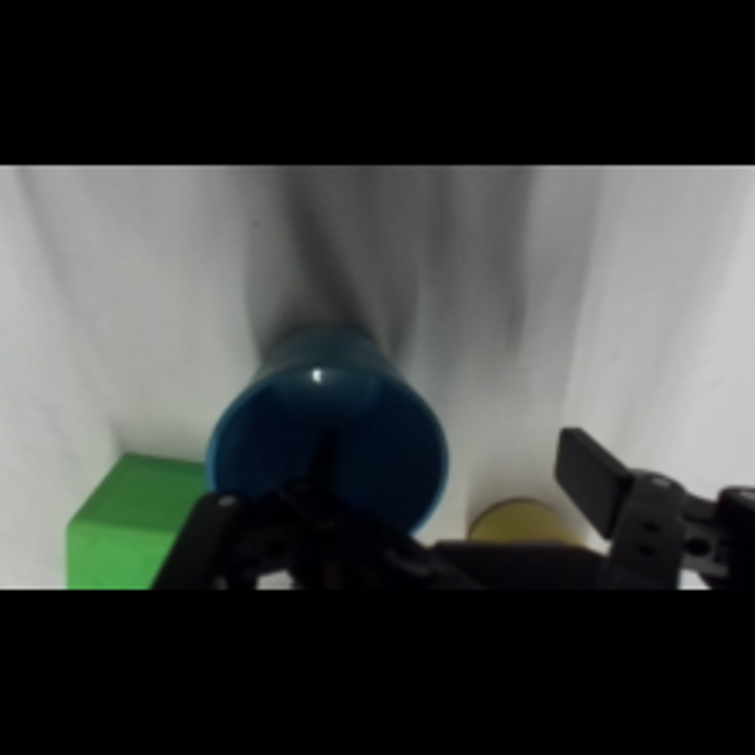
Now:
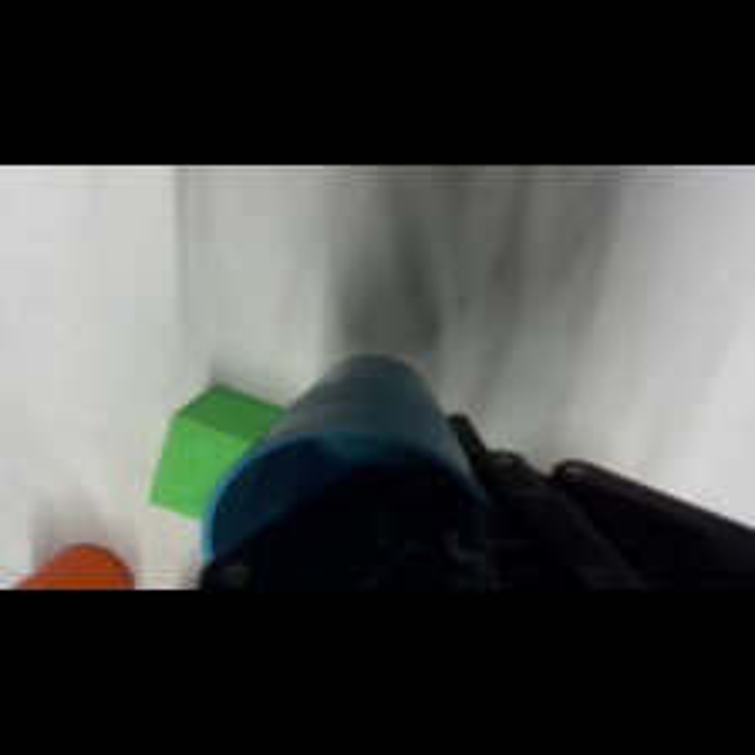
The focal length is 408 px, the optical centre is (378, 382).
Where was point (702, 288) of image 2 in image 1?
[660, 249]
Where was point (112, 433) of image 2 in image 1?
[15, 531]
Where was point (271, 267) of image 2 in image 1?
[155, 310]
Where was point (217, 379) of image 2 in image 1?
[126, 447]
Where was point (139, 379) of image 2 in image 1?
[28, 467]
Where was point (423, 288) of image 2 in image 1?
[348, 302]
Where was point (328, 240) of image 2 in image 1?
[219, 265]
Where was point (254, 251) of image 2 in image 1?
[128, 293]
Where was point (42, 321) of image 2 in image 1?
out of view
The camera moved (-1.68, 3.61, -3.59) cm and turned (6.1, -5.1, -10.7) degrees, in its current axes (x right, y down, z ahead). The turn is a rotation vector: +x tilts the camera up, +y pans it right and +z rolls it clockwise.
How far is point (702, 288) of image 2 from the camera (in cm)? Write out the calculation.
Same point in image 1: (660, 249)
Lens distortion: small
Without the rotation = (660, 249) rotated by (-6.1, 5.1, 10.7) degrees = (727, 348)
Shift in y = 348 - 288 = 60 px
Pixels from centre = 348 - 382 = -34 px
Depth = (focal length * move down - pixels from centre * move ahead) / shift = (408 * 3.61 - (-34) * (-3.59)) / 60 = (1472.88 - 122.06) / 60 = 1350.82 / 60 = 22.5 cm
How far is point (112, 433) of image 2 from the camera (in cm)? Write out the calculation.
Same point in image 1: (15, 531)
Lens distortion: small
Without the rotation = (15, 531) rotated by (-6.1, 5.1, 10.7) degrees = (41, 503)
Shift in x = 41 - 112 = -71 px
Pixels from centre = 41 - 378 = -337 px
Depth = (focal length * move right - pixels from centre * move ahead) / shift = (408 * (-1.68) - (-337) * (-3.59)) / (-71) = (-685.44 - 1209.83) / (-71) = -1895.27 / (-71) = 26.7 cm
